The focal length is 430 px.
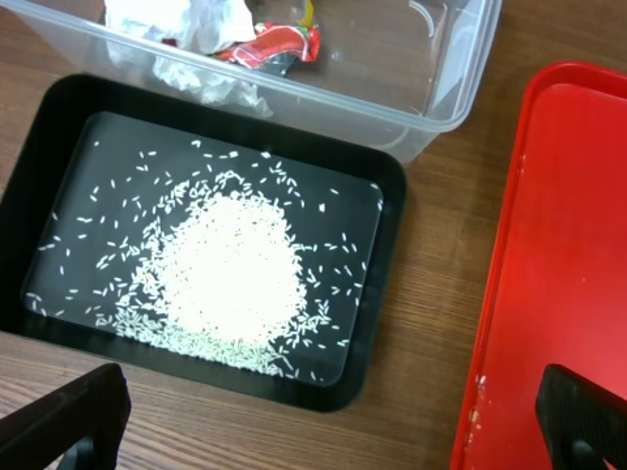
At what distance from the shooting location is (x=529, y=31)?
14.91 inches

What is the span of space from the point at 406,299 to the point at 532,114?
19.9 centimetres

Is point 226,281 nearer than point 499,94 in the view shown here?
Yes

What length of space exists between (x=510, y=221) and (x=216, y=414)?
10.90 inches

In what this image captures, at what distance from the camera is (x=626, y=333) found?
0.326 meters

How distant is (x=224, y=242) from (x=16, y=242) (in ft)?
0.493

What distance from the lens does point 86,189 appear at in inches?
13.52

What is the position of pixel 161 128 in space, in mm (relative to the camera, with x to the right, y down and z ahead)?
(-123, -87, 351)

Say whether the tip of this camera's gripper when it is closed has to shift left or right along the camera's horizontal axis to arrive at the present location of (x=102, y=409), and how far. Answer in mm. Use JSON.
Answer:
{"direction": "left", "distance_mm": 47}

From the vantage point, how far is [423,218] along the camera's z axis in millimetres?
345

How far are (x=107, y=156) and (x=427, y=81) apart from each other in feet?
0.901

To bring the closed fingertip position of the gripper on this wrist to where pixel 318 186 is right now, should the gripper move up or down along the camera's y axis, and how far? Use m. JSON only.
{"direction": "up", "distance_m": 0.074}

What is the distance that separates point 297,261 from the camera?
1.093 feet

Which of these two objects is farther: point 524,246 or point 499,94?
point 499,94

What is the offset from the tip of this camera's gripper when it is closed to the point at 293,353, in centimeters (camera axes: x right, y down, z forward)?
(-1.9, 5.5, 22.6)

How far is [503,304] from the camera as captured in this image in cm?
33.0

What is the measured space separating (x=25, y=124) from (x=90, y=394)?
0.352 meters

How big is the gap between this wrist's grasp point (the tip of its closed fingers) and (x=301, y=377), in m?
0.235

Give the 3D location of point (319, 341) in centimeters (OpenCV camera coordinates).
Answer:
(0.5, 8.1, 32.3)

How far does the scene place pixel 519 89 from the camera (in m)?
0.367

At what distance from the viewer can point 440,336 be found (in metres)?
0.327

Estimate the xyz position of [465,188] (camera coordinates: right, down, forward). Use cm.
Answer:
(12.8, -3.9, 35.0)

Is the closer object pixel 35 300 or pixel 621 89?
pixel 35 300

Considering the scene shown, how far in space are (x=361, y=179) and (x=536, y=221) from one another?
0.151 meters

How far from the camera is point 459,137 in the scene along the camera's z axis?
0.358m
